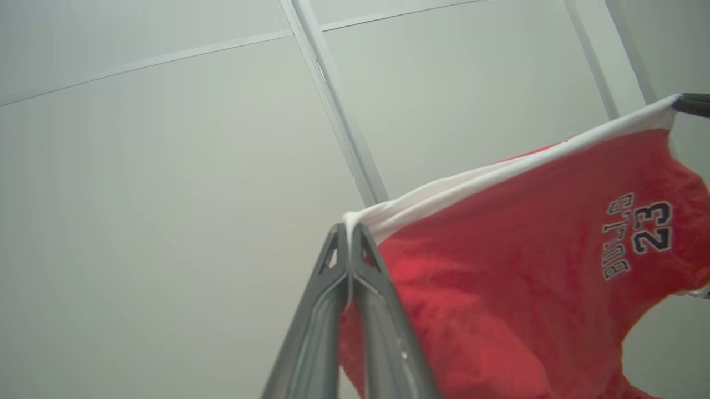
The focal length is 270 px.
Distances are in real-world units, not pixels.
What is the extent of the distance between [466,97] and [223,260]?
2.700 feet

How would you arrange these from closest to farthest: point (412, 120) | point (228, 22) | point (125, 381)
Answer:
point (125, 381) → point (228, 22) → point (412, 120)

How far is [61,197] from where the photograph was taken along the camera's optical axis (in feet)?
1.675

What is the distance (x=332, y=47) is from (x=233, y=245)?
1.838 feet

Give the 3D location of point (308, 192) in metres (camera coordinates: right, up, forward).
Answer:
(-0.119, 0.048, 0.674)

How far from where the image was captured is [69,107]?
20.43 inches

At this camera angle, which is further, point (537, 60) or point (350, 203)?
point (537, 60)

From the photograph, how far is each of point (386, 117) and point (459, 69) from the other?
0.305m

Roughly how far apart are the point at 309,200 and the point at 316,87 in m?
0.289

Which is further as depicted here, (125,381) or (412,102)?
(412,102)

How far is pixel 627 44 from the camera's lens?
0.787 meters

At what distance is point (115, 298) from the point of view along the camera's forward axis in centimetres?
53.1

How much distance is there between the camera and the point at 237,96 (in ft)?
2.063

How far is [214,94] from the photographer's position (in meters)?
0.613

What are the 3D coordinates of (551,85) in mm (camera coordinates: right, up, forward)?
(612, 398, 834)

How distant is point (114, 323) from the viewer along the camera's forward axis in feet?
1.731

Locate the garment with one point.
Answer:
(500,266)

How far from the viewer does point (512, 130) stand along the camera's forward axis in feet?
2.821
